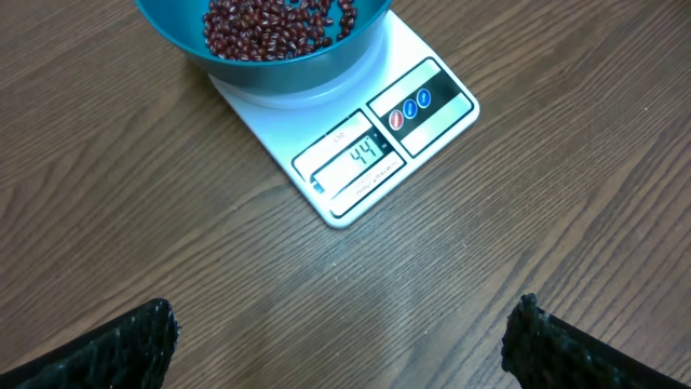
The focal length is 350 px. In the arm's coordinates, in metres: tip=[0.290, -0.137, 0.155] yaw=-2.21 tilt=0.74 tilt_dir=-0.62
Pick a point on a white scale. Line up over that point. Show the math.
White scale: pixel (351, 133)
Where the gripper would land: (349, 305)
Gap right in the picture ≈ 0.001 m
Gap up in the picture ≈ 0.123 m
Picture right, in the arm's axes = (cos(yaw), sin(yaw)) = (cos(-2.21), sin(-2.21)) = (-0.597, -0.803)
Picture up, in the arm's axes = (-sin(yaw), cos(yaw)) = (0.803, -0.597)
Move = gap right · picture right + gap up · picture up = 0.001 · (-0.597, -0.803) + 0.123 · (0.803, -0.597) = (0.098, -0.074) m
Target = tip + move = (0.290, -0.137) + (0.098, -0.074) = (0.388, -0.211) m
Length of the move = √(0.098² + (-0.074)²) = 0.123 m
Lined up before moving (within 0.02 m)? 0.123 ≥ 0.02, so no
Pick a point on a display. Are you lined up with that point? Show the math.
Display: pixel (358, 157)
Where the gripper would land: (349, 305)
Gap right in the picture ≈ 0.007 m
Gap up in the picture ≈ 0.105 m
Picture right, in the arm's axes = (cos(yaw), sin(yaw)) = (cos(-2.21), sin(-2.21)) = (-0.597, -0.803)
Picture up, in the arm's axes = (-sin(yaw), cos(yaw)) = (0.803, -0.597)
Move = gap right · picture right + gap up · picture up = 0.007 · (-0.597, -0.803) + 0.105 · (0.803, -0.597) = (0.080, -0.068) m
Target = tip + move = (0.290, -0.137) + (0.080, -0.068) = (0.370, -0.205) m
Length of the move = √(0.080² + (-0.068)²) = 0.105 m
Lined up (within 0.02 m)? 0.105 ≥ 0.02, so no
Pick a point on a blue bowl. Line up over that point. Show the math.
Blue bowl: pixel (286, 76)
Where the gripper would land: (349, 305)
Gap right in the picture ≈ -0.037 m
Gap up in the picture ≈ 0.130 m
Picture right, in the arm's axes = (cos(yaw), sin(yaw)) = (cos(-2.21), sin(-2.21)) = (-0.597, -0.803)
Picture up, in the arm's axes = (-sin(yaw), cos(yaw)) = (0.803, -0.597)
Move = gap right · picture right + gap up · picture up = -0.037 · (-0.597, -0.803) + 0.130 · (0.803, -0.597) = (0.126, -0.048) m
Target = tip + move = (0.290, -0.137) + (0.126, -0.048) = (0.416, -0.185) m
Length of the move = √(0.126² + (-0.048)²) = 0.135 m
Lined up before moving (within 0.02 m)? 0.135 ≥ 0.02, so no
